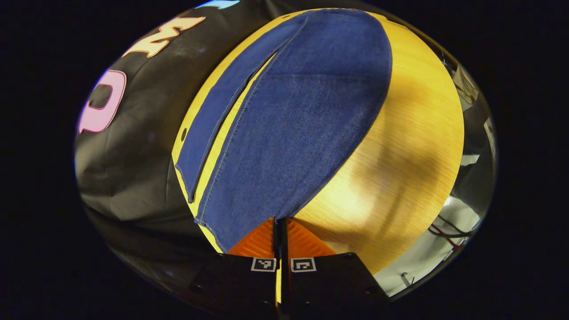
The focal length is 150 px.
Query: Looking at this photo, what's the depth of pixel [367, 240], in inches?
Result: 3.5 inches
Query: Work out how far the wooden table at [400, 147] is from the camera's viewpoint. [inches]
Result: 3.5 inches
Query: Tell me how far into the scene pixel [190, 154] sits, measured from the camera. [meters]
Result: 0.307 meters
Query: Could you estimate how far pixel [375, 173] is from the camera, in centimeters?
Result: 9.9 centimeters
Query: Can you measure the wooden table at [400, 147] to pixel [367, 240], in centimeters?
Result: 9.4 centimeters
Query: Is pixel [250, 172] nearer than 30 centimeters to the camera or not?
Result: yes
